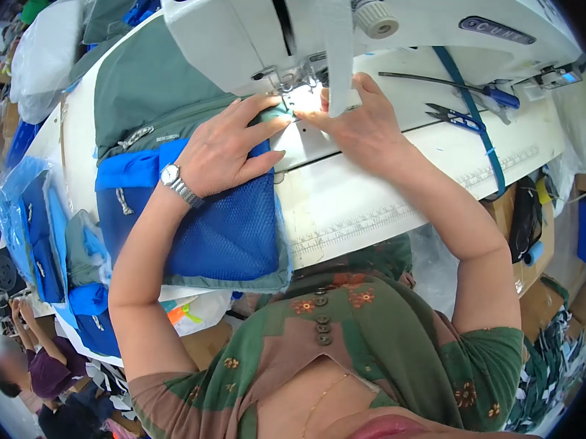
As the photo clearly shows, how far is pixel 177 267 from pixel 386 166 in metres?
0.292

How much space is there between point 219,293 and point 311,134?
0.458 m

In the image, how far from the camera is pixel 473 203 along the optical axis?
0.214 m

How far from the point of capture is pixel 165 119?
26.4cm

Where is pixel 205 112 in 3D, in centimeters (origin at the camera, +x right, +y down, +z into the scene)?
(-11.5, -14.4, 26.3)

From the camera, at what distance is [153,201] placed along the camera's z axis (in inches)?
8.55

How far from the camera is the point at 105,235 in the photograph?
270 millimetres

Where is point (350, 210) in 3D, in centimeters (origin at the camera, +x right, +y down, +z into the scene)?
(7.0, -1.1, 27.1)

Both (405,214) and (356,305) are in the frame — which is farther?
(405,214)

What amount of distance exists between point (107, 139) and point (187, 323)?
1.935 ft

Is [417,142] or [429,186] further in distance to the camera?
[417,142]

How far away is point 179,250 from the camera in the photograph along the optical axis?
0.273 metres

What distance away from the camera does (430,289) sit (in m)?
0.527

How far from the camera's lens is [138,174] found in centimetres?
25.2

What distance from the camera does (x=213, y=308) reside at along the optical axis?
55.6 cm

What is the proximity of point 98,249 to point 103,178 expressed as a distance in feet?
0.476

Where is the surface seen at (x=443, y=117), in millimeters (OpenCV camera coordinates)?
(205, -135, 232)

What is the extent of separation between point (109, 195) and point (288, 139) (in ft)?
0.920

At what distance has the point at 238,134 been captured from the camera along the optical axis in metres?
0.215

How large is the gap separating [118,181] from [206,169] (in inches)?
6.57

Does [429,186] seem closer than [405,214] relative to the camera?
Yes
